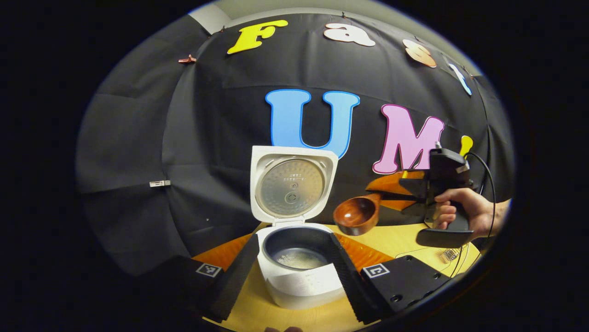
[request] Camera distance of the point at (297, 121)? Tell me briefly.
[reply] The point at (297, 121) sits about 19.2 in away.
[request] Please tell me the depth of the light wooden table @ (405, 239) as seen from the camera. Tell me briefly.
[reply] I'd say 19.6 in.
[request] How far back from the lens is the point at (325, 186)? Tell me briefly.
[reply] That's 16.9 in.
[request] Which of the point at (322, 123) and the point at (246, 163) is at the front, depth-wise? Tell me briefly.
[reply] Closer: the point at (322, 123)
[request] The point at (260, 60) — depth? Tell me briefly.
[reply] The camera is 16.5 in from the point at (260, 60).
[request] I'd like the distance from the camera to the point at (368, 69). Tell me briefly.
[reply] 15.1 in from the camera.
